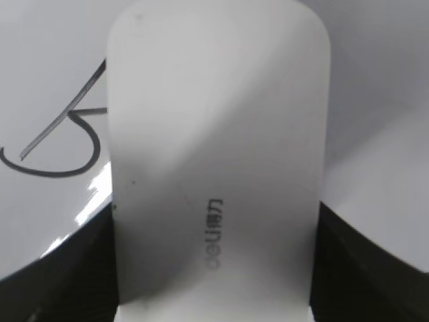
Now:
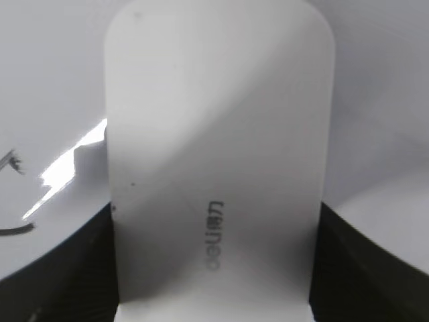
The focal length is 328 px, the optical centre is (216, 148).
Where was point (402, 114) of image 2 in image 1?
[405, 70]
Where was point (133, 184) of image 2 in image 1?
moved
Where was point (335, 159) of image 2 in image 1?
[348, 115]
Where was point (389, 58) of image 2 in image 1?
[387, 21]
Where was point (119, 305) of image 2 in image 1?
moved
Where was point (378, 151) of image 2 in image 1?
[386, 105]
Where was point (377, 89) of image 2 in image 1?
[379, 49]
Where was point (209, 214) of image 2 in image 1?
moved
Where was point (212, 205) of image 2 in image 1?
moved
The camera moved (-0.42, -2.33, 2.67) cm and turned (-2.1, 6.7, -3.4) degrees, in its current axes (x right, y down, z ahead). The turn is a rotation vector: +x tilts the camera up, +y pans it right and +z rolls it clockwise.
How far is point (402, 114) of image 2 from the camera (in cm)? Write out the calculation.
In image 1: (405, 70)
Lens distortion: small
With the camera's turn undone = (405, 70) rotated by (2.1, -6.7, 3.4) degrees = (363, 72)
Parallax in y = 72 - 114 = -42 px
Pixels from centre = 72 - 148 = -76 px
Depth = (focal length × move down - pixels from centre × move ahead) / parallax = (328 × (-2.33) - (-76) × 2.67) / (-42) = (-764.24 - (-202.92)) / (-42) = -561.32 / (-42) = 13.4 cm
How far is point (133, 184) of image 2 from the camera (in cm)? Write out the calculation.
In image 1: it moved, so can't triangulate
Depth by eye ≈ 9.2 cm
